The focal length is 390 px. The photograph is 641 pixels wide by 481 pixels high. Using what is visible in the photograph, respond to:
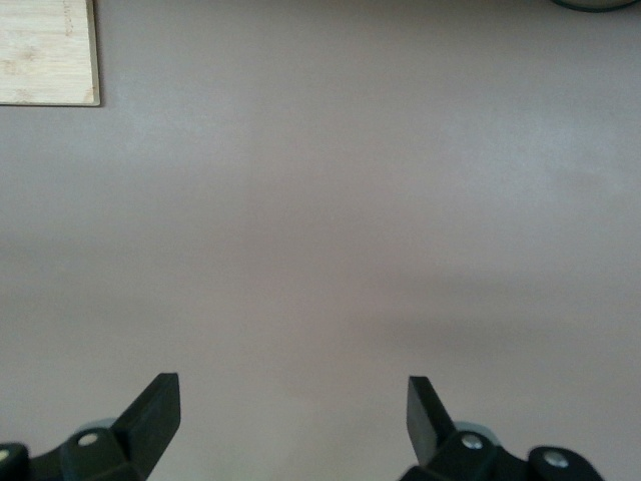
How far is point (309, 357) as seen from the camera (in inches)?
24.72

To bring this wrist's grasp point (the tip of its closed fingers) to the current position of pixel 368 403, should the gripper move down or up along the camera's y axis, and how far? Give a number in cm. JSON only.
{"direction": "down", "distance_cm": 20.9}

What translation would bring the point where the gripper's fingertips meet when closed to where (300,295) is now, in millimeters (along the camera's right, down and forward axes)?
(-24, 24, 447)

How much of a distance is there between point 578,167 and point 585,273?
16.8cm

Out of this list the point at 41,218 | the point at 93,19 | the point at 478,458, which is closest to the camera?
the point at 478,458

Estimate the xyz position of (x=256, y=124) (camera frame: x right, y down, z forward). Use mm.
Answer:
(-97, -172, 567)

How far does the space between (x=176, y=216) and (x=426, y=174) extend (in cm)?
38.3

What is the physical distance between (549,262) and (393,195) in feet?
0.900

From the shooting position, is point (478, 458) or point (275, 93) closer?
point (478, 458)

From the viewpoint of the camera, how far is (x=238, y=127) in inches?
22.31

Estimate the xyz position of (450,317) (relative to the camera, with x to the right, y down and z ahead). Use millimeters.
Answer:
(205, 121, 623)

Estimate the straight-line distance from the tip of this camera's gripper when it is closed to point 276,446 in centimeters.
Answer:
57.0

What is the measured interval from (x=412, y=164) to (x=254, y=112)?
0.803 ft

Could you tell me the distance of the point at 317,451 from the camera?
65.6 cm

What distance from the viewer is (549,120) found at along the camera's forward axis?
57.7 centimetres

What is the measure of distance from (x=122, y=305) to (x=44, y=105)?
12.26 inches

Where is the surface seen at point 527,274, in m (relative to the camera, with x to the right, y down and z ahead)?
(0.326, 0.051, 0.614)

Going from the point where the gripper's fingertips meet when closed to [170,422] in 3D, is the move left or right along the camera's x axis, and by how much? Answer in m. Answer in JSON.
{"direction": "left", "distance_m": 0.045}

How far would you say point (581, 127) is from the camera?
22.81 inches

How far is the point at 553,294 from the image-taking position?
62.1cm

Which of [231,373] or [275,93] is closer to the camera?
[275,93]

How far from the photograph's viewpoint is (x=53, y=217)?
0.581 metres

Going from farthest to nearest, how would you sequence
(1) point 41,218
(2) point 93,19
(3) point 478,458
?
(1) point 41,218, (2) point 93,19, (3) point 478,458

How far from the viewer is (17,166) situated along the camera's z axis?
56.7 centimetres

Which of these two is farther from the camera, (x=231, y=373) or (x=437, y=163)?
(x=231, y=373)

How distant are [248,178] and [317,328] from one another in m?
0.257

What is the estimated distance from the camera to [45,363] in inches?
24.33
